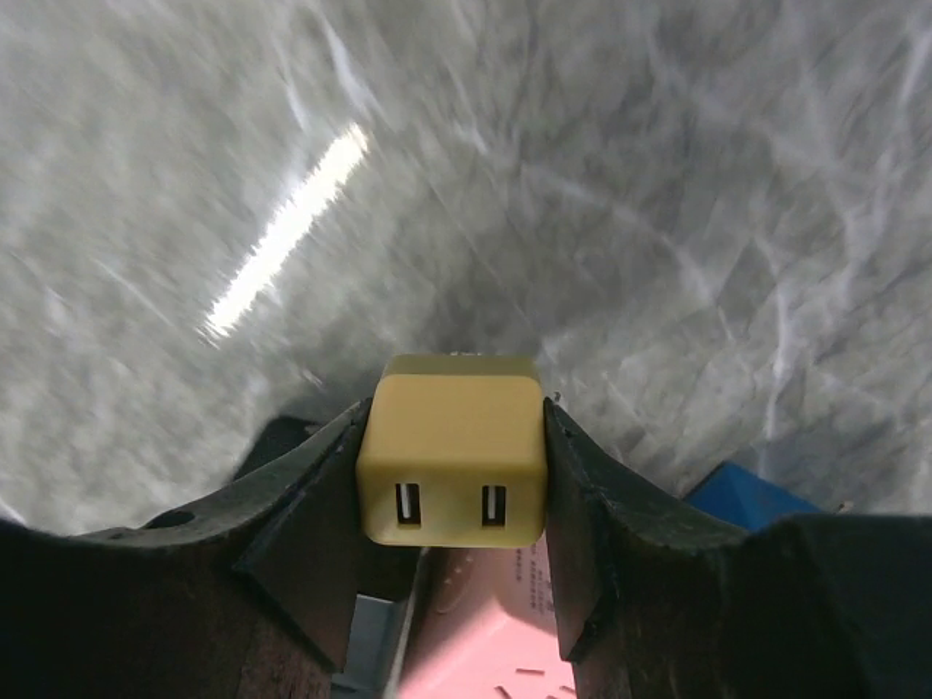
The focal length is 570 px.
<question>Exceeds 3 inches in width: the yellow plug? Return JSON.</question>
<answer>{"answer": false}</answer>
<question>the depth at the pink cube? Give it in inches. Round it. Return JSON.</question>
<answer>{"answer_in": 6}</answer>
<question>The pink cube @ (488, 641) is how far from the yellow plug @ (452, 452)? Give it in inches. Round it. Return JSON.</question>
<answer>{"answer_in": 3}</answer>
